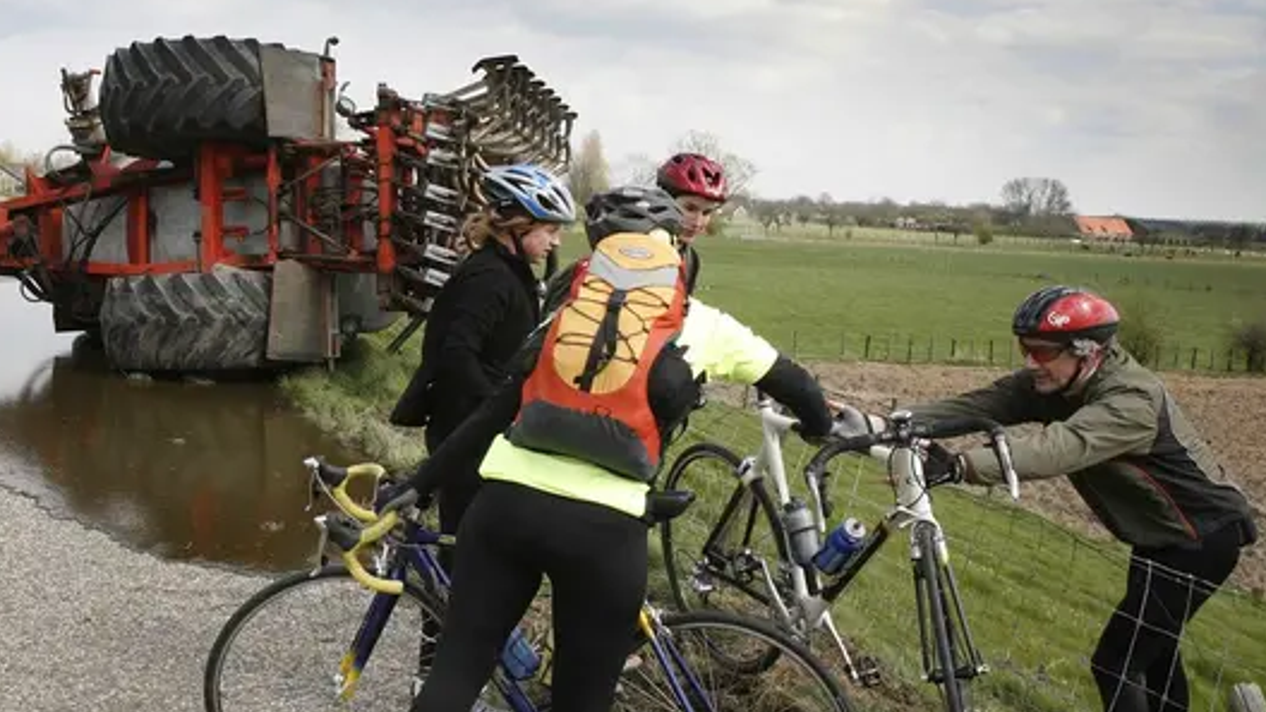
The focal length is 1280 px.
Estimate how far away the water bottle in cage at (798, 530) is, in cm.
444.1
